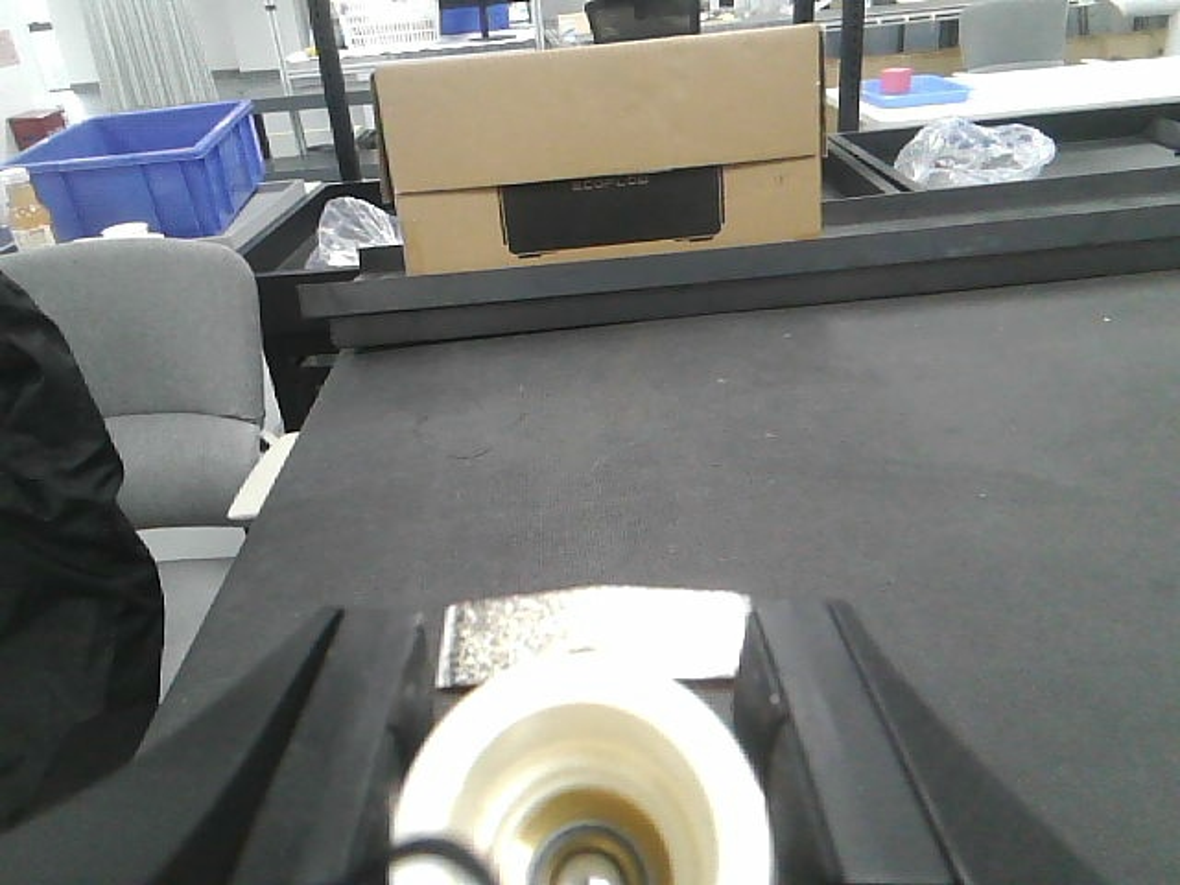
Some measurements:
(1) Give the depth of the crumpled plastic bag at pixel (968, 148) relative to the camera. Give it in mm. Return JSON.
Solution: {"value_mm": 1733}
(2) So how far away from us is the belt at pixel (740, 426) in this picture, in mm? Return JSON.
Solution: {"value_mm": 798}
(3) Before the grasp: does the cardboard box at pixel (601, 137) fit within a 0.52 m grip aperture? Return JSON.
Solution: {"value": true}
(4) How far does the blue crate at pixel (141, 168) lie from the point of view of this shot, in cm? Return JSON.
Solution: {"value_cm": 150.7}
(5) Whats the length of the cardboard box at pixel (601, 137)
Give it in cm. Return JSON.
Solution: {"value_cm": 46.5}
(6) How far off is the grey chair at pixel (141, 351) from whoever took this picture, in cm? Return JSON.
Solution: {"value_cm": 123.6}
